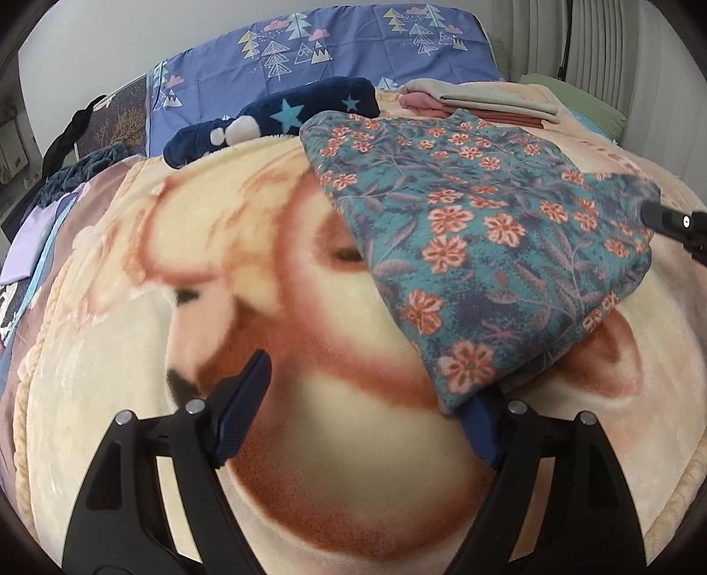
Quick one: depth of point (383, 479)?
3.4 in.
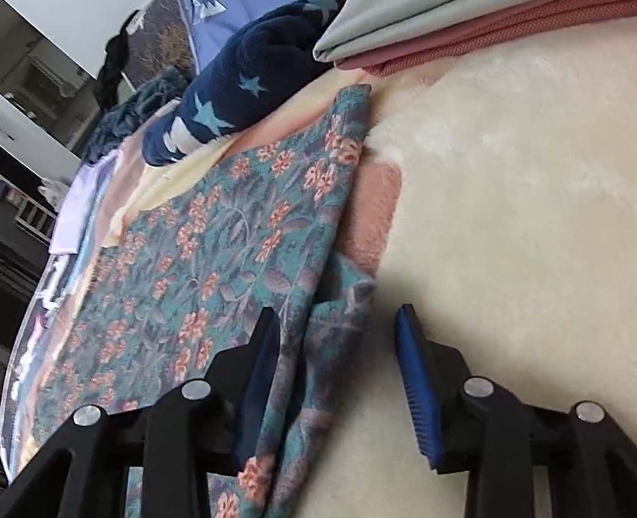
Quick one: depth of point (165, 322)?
9.6 in.
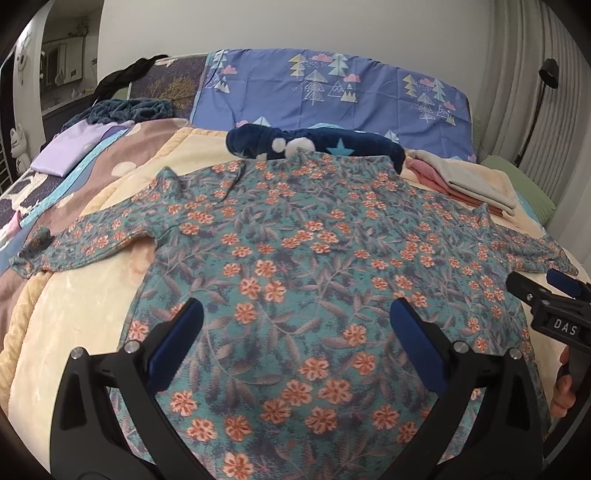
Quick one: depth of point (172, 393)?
4.2 in.
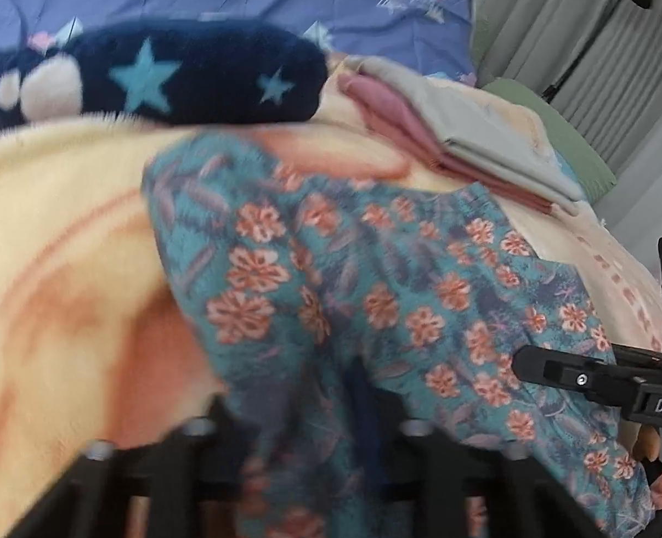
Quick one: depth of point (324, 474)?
3.2 in.
